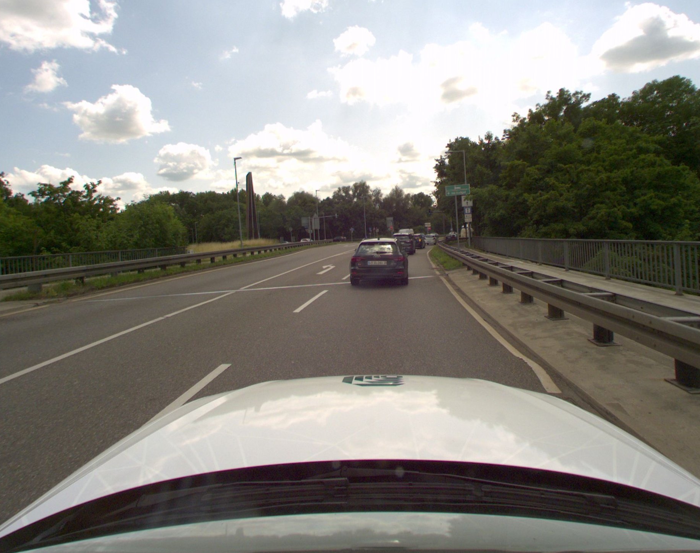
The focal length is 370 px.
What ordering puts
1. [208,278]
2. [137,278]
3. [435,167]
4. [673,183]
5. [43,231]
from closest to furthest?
[137,278], [208,278], [673,183], [43,231], [435,167]

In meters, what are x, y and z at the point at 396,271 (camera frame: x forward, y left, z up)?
(10.34, -1.31, 0.17)

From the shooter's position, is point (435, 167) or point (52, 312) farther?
point (435, 167)

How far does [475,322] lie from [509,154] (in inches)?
1017

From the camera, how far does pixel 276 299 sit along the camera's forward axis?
932 centimetres

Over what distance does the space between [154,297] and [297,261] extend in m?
12.5

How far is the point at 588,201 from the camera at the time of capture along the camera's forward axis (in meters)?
19.4

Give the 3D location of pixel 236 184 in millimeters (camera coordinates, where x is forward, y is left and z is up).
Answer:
(31712, 9727, 7905)

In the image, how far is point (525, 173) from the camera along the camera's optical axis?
23.7 m

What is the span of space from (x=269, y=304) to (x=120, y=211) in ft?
63.8

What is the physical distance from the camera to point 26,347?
18.7ft

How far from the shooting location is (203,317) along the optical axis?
746cm

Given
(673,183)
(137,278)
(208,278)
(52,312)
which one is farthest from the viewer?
(673,183)

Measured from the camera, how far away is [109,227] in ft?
69.5

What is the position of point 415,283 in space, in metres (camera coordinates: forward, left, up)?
(11.54, -2.07, -0.21)

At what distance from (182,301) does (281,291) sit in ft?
8.31

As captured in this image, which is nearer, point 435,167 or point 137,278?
point 137,278

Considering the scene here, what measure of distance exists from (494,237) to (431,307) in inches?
601

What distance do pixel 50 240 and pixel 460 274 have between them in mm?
20007

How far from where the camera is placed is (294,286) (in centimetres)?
1165

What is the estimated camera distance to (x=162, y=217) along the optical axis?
19855 millimetres

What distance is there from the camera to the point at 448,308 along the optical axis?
7577mm

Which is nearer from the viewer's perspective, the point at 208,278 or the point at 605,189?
the point at 208,278
